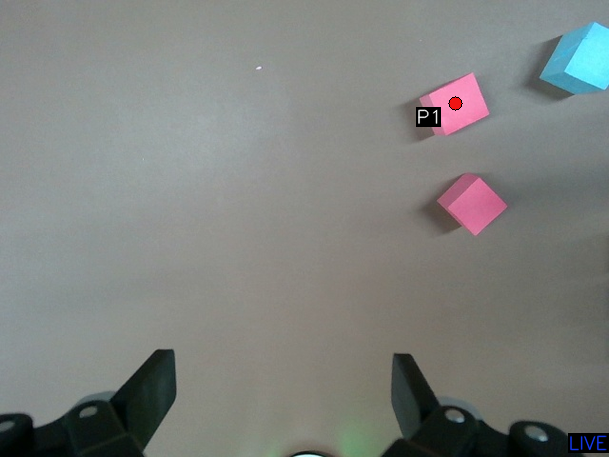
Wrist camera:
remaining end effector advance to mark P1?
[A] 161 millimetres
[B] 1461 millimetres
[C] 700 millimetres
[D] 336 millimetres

[D]

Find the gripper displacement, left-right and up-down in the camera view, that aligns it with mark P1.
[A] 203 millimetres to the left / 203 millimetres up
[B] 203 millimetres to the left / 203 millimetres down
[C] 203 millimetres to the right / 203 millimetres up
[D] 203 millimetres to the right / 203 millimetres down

[C]

